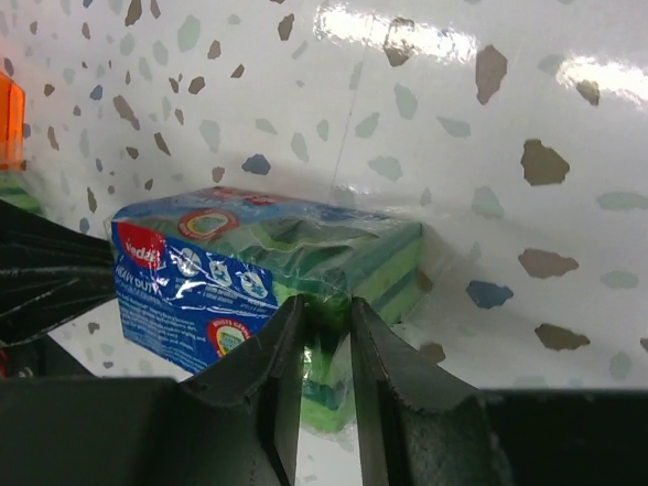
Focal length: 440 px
the point at x=494, y=278 z-depth: 179 millimetres
distance camera to the point at x=533, y=267: 170 millimetres
est. distance the point at x=533, y=267 to the point at x=371, y=20: 124 millimetres
depth at the point at x=228, y=328: 162 millimetres
relative depth the point at x=43, y=346 wrt the point at x=584, y=9: 271 millimetres
the point at x=371, y=20 depth value: 187 millimetres
depth at the point at x=546, y=105: 158 millimetres
est. distance the point at x=43, y=346 to the point at x=546, y=105: 463 millimetres
